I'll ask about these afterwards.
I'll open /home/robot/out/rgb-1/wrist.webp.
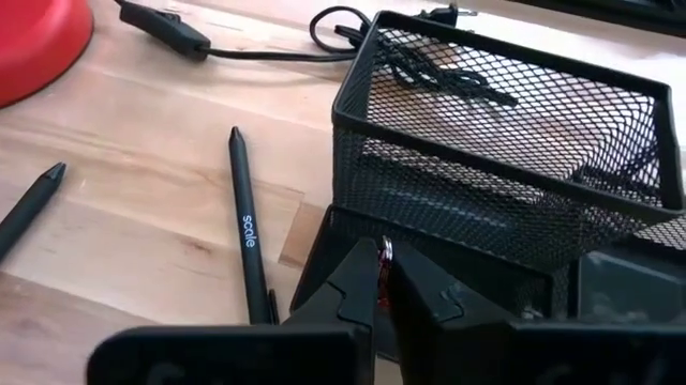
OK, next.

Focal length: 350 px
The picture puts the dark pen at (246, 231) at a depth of 19cm.
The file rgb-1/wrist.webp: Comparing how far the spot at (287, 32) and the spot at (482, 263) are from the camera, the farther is the spot at (287, 32).
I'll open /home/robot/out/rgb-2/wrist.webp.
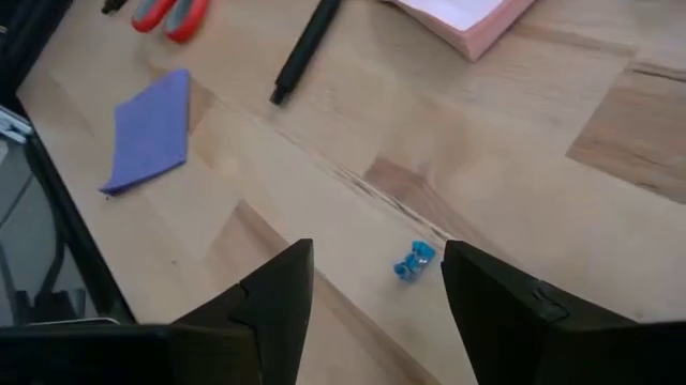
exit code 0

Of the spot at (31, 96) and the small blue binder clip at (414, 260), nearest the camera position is the small blue binder clip at (414, 260).
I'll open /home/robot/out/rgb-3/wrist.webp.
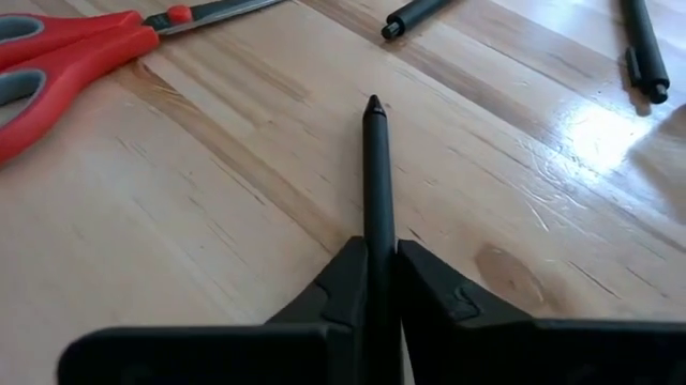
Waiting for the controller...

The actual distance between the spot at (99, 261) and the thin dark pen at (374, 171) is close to 9cm.
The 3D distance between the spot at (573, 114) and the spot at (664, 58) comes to 9cm.
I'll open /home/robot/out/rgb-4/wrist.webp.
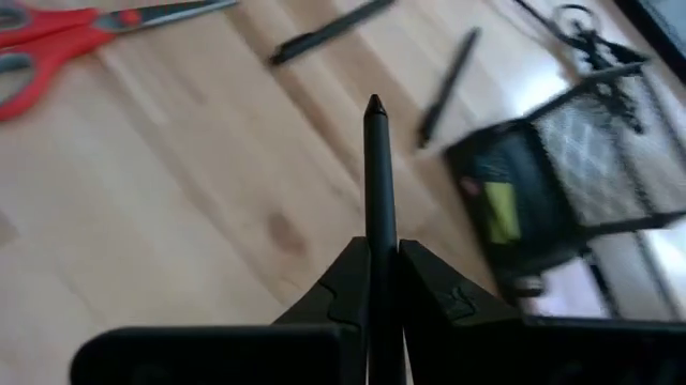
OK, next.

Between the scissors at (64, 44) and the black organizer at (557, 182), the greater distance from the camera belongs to the black organizer.
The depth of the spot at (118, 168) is 22cm.
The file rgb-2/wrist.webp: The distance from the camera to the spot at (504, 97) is 14cm.
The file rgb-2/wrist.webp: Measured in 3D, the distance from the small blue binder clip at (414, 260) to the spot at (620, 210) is 7cm.
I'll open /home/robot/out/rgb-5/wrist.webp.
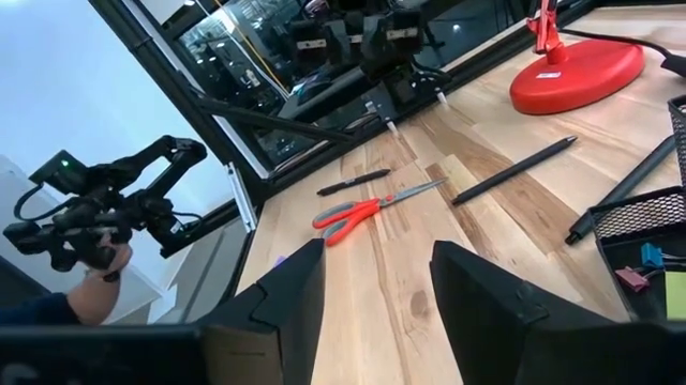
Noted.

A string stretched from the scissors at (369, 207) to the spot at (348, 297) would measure 14cm.
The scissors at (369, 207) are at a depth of 47cm.
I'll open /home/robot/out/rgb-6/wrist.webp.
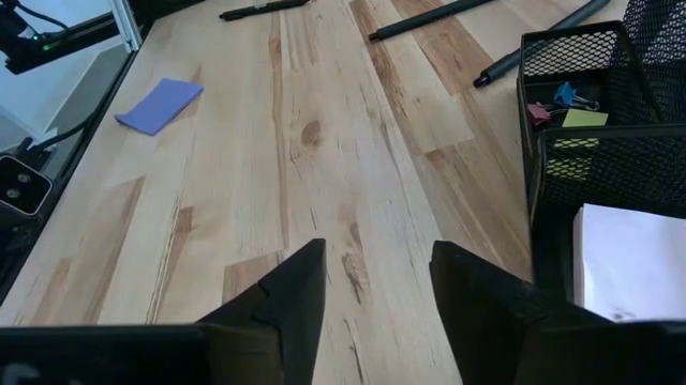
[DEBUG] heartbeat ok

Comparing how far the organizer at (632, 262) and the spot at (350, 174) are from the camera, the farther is the spot at (350, 174).
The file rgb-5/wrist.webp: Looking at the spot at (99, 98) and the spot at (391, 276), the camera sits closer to the spot at (391, 276).
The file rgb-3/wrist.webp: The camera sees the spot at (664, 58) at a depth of 20cm.
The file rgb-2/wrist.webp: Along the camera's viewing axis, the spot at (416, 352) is 13cm out.
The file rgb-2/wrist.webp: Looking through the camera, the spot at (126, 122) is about 26cm away.
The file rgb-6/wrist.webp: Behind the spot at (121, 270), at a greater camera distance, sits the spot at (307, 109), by 6cm.
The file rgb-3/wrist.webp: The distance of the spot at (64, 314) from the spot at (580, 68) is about 24cm.
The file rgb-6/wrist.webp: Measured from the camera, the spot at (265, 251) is 22cm away.
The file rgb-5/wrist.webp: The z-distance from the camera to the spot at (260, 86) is 341cm.
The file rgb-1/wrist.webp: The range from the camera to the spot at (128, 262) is 18cm.
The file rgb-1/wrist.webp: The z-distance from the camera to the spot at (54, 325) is 17cm.
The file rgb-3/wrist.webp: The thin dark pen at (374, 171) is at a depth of 13cm.
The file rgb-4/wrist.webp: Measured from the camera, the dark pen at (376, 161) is 11cm away.
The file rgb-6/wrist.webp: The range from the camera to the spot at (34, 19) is 58cm.
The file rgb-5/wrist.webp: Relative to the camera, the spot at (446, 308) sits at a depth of 9cm.
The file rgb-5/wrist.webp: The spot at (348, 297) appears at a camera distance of 36cm.
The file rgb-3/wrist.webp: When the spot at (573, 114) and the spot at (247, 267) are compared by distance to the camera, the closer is the spot at (247, 267).
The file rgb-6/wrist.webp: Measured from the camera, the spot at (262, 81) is 35cm away.
